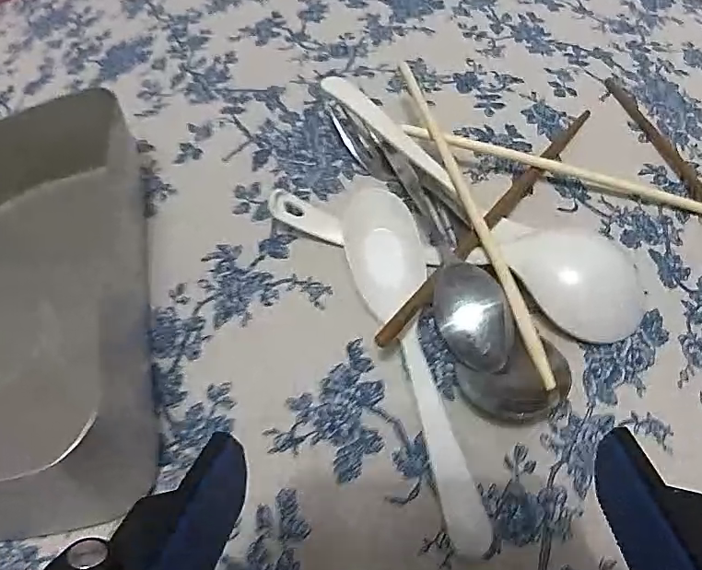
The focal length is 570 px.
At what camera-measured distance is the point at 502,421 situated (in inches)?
7.90

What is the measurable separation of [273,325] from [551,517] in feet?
0.437

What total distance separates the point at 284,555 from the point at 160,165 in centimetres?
22.1

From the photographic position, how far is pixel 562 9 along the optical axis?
399 mm

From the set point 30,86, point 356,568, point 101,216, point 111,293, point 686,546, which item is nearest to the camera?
point 686,546

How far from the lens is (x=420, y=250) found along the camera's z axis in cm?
23.4

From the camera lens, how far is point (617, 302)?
8.45 inches

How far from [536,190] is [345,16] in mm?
226

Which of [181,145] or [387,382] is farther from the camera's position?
[181,145]

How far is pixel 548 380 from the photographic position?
0.633 feet

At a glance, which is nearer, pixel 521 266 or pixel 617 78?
pixel 521 266

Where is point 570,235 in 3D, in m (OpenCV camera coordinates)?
(0.094, -0.022, 0.230)

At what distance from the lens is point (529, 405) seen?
193mm

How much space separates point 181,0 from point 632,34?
1.271 feet

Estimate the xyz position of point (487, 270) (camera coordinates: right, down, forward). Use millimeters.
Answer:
(56, -6, 227)

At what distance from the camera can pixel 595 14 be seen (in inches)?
15.55

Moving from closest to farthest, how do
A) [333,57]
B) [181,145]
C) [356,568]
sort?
[356,568]
[181,145]
[333,57]

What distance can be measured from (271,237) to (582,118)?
0.193m

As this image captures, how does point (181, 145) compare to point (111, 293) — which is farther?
point (181, 145)

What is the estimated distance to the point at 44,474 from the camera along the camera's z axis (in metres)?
0.148

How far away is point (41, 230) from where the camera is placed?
281 mm

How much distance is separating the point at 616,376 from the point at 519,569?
88 mm

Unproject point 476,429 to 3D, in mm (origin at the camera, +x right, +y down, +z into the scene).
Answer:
(46, 53, 200)
